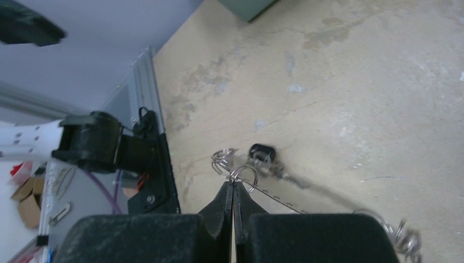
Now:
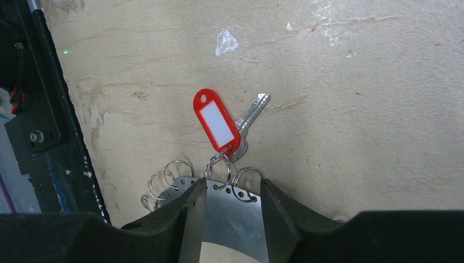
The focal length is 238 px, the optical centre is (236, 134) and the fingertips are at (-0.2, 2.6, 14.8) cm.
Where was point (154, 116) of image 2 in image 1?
[223, 170]
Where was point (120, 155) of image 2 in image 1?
[200, 200]
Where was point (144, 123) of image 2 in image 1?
[217, 175]
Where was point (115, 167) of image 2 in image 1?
[196, 209]
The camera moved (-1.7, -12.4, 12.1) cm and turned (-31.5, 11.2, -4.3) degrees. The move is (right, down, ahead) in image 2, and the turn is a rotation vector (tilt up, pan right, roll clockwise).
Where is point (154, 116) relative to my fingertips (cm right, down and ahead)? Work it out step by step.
In image 1: (223, 170)
Lens distortion: small
Without the rotation = (223, 170) rotated by (31.5, -11.2, 4.3) degrees = (174, 29)
Parallax in y = 29 − 116 = -87 px
Pixels from centre = 29 − 134 = -105 px
Depth = (focal length × move down − pixels from centre × move ahead) ÷ parallax = (238 × (-12.4) − (-105) × 12.1) ÷ (-87) = (-2951.2 − (-1270.5)) ÷ (-87) = -1680.7 ÷ (-87) = 19.3 cm
Right of the camera = (x − centre x) × depth ÷ focal length = (154 − 236) × 19.3 ÷ 238 = -6.6 cm
Down from the camera = (y − centre y) × depth ÷ focal length = (116 − 134) × 19.3 ÷ 238 = -1.5 cm
Offset = (right, down, depth) − fingertips = (-6.6, -1.5, 19.3) − (-0.2, 2.6, 14.8) = (-6.4, -4.1, 4.5) cm
Would the fingertips close on that exact spot? no
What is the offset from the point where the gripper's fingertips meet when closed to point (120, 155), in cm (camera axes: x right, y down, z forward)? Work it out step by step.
In image 1: (200, 200)
Lens distortion: small
Without the rotation = (200, 200) rotated by (31.5, -11.2, 4.3) degrees = (149, 60)
Parallax in y = 60 − 155 = -95 px
Pixels from centre = 60 − 134 = -74 px
Depth = (focal length × move down − pixels from centre × move ahead) ÷ parallax = (238 × (-12.4) − (-74) × 12.1) ÷ (-95) = (-2951.2 − (-895.4)) ÷ (-95) = -2055.8 ÷ (-95) = 21.6 cm
Right of the camera = (x − centre x) × depth ÷ focal length = (120 − 236) × 21.6 ÷ 238 = -10.5 cm
Down from the camera = (y − centre y) × depth ÷ focal length = (155 − 134) × 21.6 ÷ 238 = 1.9 cm
Offset = (right, down, depth) − fingertips = (-10.5, 1.9, 21.6) − (-0.2, 2.6, 14.8) = (-10.3, -0.7, 6.8) cm
Would the fingertips close on that exact spot? no
